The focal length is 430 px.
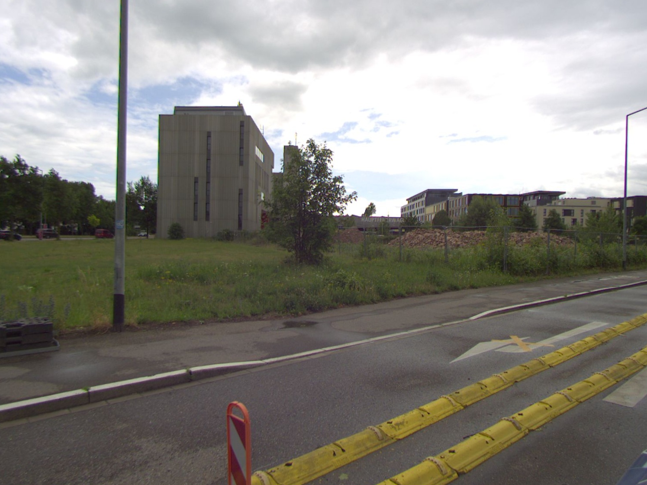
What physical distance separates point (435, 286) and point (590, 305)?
3614 millimetres

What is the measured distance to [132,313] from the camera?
6.54 m

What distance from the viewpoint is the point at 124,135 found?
6.20m

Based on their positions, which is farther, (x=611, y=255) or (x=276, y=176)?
(x=611, y=255)

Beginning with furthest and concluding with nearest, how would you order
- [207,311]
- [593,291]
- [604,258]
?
[604,258] > [593,291] > [207,311]

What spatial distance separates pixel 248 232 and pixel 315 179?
55178mm

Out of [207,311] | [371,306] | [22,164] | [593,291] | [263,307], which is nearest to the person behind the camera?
[207,311]

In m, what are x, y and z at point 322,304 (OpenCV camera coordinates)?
(-0.03, 1.25, 9.01)

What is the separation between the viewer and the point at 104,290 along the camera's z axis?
9795mm

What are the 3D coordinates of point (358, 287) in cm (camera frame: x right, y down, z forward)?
(84, 103, 1026)

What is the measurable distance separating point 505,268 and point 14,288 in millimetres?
15336

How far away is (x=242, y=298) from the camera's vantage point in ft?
29.1

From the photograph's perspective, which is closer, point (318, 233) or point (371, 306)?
point (371, 306)

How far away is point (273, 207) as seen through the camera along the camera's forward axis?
711 inches

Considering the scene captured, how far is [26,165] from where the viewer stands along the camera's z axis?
52404 millimetres

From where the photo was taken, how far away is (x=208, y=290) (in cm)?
1056

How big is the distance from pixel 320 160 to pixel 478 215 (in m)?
59.9

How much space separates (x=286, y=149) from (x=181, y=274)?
843 centimetres

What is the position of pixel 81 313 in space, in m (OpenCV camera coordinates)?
(-3.73, 1.04, 6.50)

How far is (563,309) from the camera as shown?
388 inches

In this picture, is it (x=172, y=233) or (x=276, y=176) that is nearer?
(x=276, y=176)

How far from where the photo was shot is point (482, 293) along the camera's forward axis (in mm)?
11718

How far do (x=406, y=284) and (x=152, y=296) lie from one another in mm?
6424
